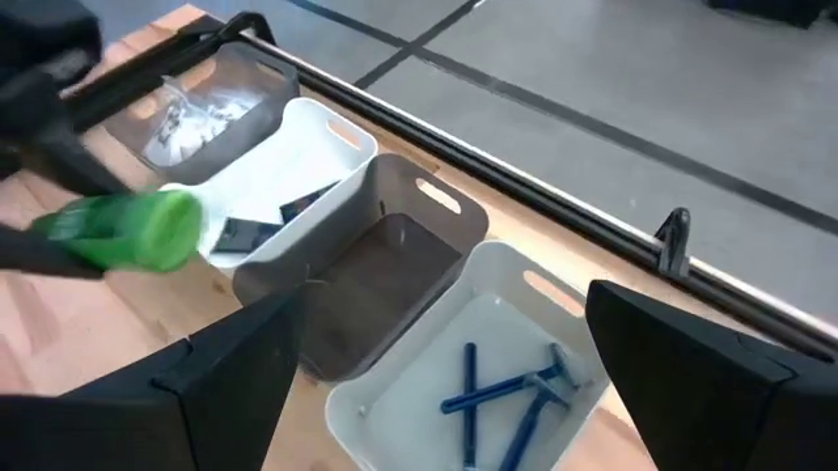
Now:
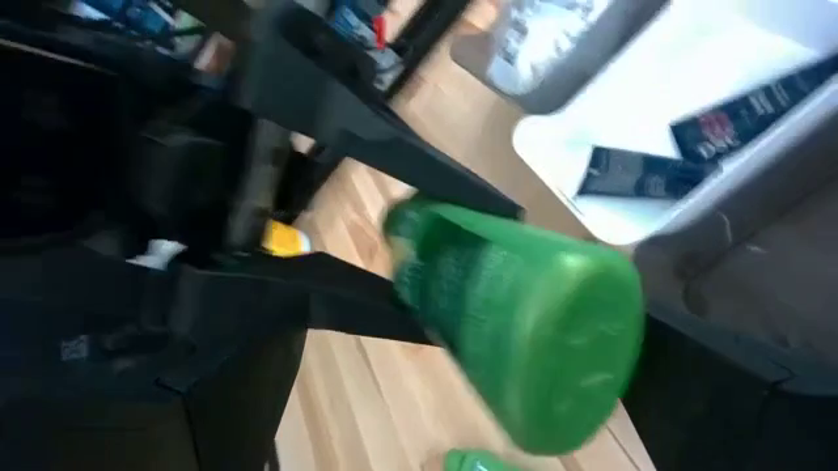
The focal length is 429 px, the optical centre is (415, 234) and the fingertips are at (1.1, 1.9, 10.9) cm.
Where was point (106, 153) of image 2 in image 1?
out of view
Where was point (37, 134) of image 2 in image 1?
out of view
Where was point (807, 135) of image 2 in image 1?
[337, 207]
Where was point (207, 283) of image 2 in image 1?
out of view
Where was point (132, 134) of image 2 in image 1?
out of view
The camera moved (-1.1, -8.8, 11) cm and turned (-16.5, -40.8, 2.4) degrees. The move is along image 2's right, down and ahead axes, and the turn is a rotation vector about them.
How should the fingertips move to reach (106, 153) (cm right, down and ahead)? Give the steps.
In image 1: out of view, so can't triangulate
Depth ≈ 11.5 cm
Right of the camera = (x - centre x) * depth / focal length = (106 - 415) * 11.5 / 429 = -8.3 cm
Down from the camera = (y - centre y) * depth / focal length = (153 - 234) * 11.5 / 429 = -2.2 cm
Offset = (right, down, depth) - fingertips = (-8.3, -2.2, 11.5) - (1.1, 1.9, 10.9) = (-9.4, -4.1, 0.6) cm
Is that point where the fingertips would close? no
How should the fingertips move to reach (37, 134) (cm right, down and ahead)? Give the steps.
In image 1: out of view, so can't triangulate
Depth ≈ 9.6 cm
Right of the camera = (x - centre x) * depth / focal length = (37 - 415) * 9.6 / 429 = -8.5 cm
Down from the camera = (y - centre y) * depth / focal length = (134 - 234) * 9.6 / 429 = -2.2 cm
Offset = (right, down, depth) - fingertips = (-8.5, -2.2, 9.6) - (1.1, 1.9, 10.9) = (-9.6, -4.1, -1.3) cm
Is that point where the fingertips would close? no
